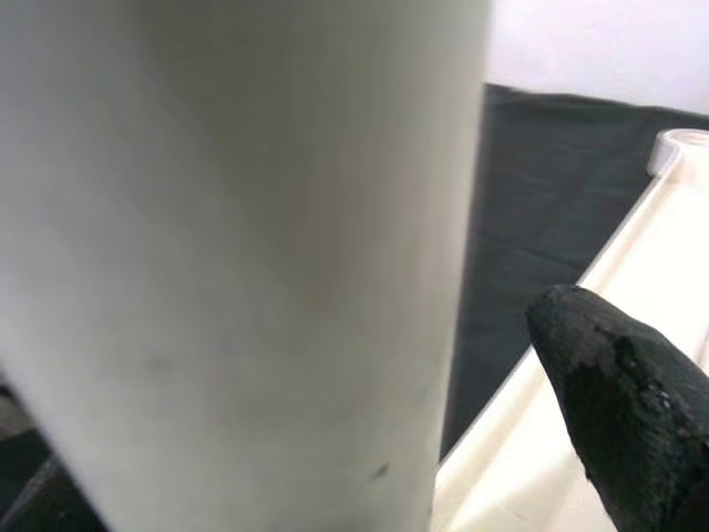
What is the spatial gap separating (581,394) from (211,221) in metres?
0.07

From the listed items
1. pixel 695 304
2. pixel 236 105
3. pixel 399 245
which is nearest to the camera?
pixel 236 105

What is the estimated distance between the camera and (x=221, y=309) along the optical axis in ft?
0.16

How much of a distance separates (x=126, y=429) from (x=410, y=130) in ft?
0.18

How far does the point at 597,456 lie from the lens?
2.78 inches

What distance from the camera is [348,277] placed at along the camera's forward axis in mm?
55

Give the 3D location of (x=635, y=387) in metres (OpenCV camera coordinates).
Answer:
(0.043, 0.019, 0.068)

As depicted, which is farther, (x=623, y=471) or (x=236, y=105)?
(x=623, y=471)

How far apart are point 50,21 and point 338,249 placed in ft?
0.11

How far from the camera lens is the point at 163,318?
0.159 feet

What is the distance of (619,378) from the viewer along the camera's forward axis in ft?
0.23

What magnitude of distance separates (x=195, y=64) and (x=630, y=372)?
0.240 ft

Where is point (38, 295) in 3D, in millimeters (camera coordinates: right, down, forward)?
(-35, 4, 49)

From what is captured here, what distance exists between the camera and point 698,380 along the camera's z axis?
67 mm

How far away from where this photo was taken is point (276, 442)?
6.1 cm

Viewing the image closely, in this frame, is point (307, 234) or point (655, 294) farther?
point (655, 294)

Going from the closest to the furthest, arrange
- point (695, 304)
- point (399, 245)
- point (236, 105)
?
point (236, 105)
point (399, 245)
point (695, 304)

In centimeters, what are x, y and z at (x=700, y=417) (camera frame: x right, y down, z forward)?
(4.8, 2.2, 6.1)

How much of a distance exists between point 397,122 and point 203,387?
4.0 centimetres

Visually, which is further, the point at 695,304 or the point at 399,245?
the point at 695,304

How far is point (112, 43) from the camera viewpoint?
0.04 metres

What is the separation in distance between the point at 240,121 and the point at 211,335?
24 millimetres

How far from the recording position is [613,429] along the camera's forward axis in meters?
0.07
